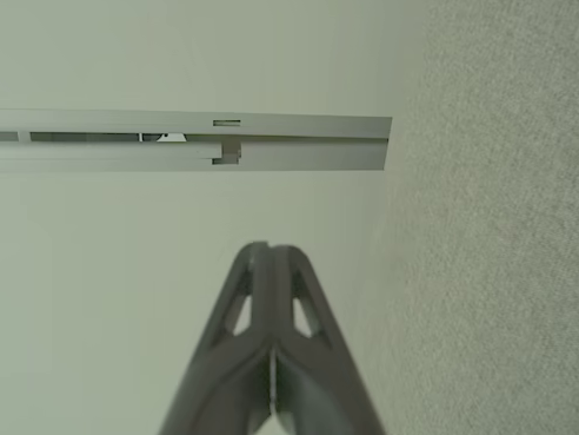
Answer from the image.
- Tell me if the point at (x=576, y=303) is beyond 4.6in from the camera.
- Yes
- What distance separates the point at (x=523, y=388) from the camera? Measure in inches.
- 9.5in
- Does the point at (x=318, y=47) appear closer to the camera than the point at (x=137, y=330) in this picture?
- Yes
